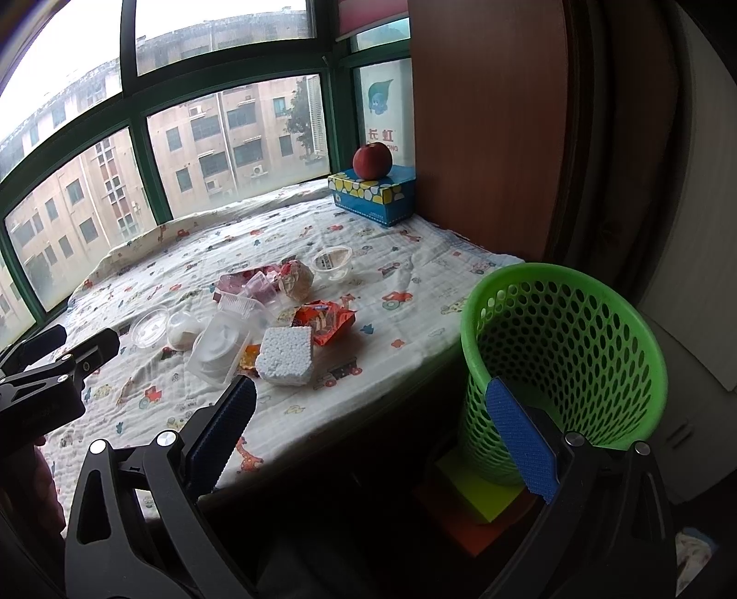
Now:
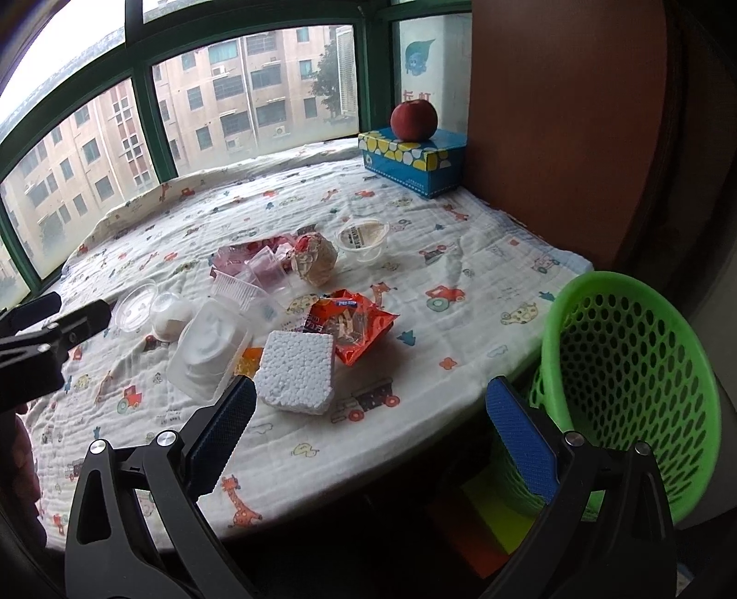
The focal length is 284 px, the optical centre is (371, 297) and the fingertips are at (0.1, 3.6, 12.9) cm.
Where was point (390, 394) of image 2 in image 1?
[355, 367]
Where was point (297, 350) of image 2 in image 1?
[286, 339]
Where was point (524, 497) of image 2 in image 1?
[495, 467]
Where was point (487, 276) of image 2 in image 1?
[431, 281]
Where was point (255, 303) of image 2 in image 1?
[254, 313]
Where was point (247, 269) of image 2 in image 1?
[245, 289]
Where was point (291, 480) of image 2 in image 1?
[286, 429]
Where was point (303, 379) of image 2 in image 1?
[291, 357]
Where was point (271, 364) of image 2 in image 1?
[268, 350]
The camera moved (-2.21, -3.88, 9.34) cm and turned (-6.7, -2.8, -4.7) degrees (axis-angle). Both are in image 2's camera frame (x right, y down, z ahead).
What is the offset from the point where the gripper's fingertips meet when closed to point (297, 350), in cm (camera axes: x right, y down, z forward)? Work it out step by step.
In image 1: (286, 339)
Lens distortion: small
With the camera's turn undone = (286, 339) rotated by (6.7, 2.8, 4.7) degrees = (300, 299)
Shift in y = 299 - 350 = -51 px
Pixels from centre = 299 - 297 = 2 px
Depth = (focal length * move down - pixels from centre * move ahead) / shift = (284 * (-3.88) - 2 * 9.34) / (-51) = (-1101.92 - 18.68) / (-51) = -1120.6 / (-51) = 22.0 cm
Right of the camera ~ -5.9 cm
Down from the camera ~ 4.2 cm
Offset = (right, down, depth) - fingertips = (-5.9, 4.2, 22.0) - (0.1, 3.6, 12.9) = (-6.0, 0.6, 9.1) cm
Between the fingers? no
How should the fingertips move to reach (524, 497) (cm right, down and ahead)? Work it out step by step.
In image 1: (495, 467)
Lens distortion: too large to triangulate
Depth ~ 22.2 cm
Right of the camera ~ 17.0 cm
Down from the camera ~ 22.2 cm
Offset = (right, down, depth) - fingertips = (17.0, 22.2, 22.2) - (0.1, 3.6, 12.9) = (16.9, 18.6, 9.3) cm
Between the fingers? no
